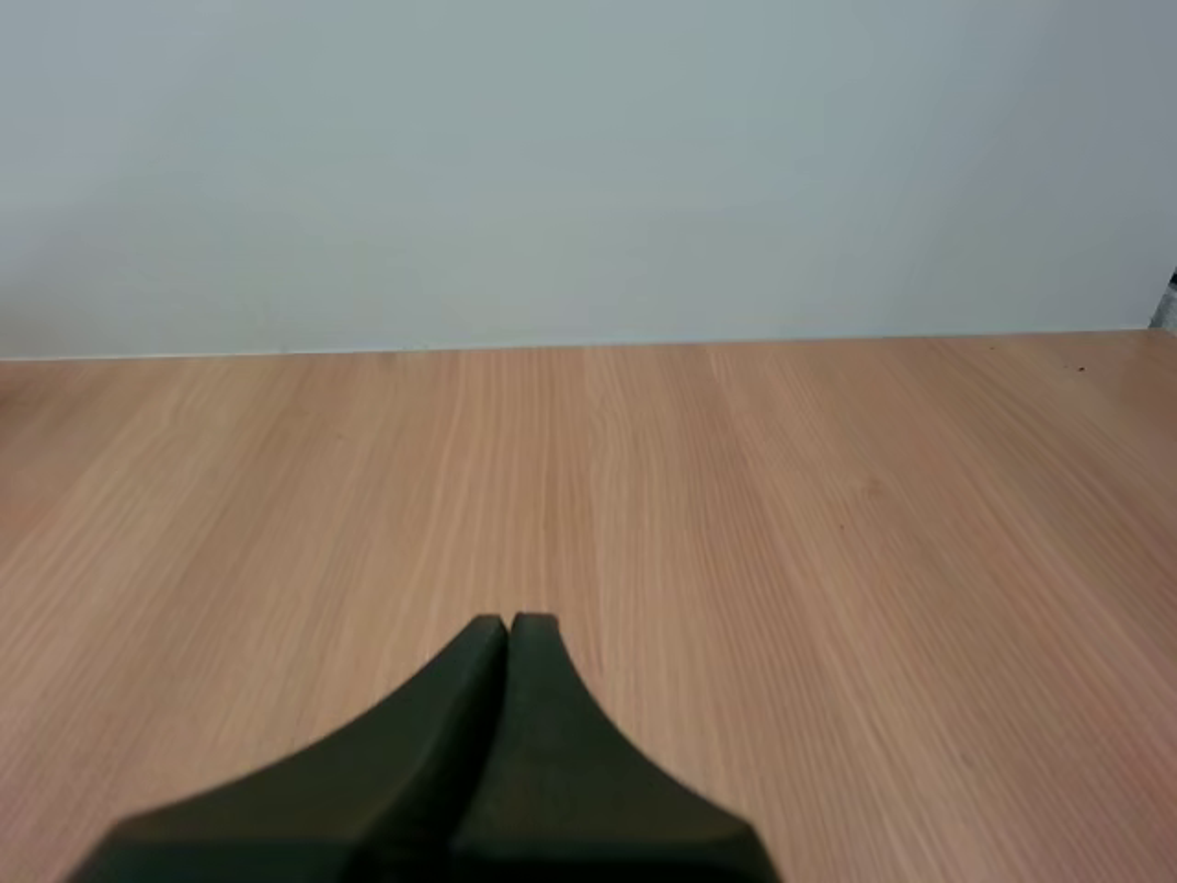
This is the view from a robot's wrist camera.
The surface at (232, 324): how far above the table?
approx. 2 cm
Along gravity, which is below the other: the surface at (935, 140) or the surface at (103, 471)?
the surface at (103, 471)
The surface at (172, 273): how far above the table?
approx. 6 cm
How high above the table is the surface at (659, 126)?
approx. 14 cm
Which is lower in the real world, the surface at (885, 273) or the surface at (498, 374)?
the surface at (498, 374)
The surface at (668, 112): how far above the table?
approx. 14 cm
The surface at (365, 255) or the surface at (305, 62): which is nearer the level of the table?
the surface at (365, 255)
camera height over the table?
approx. 22 cm
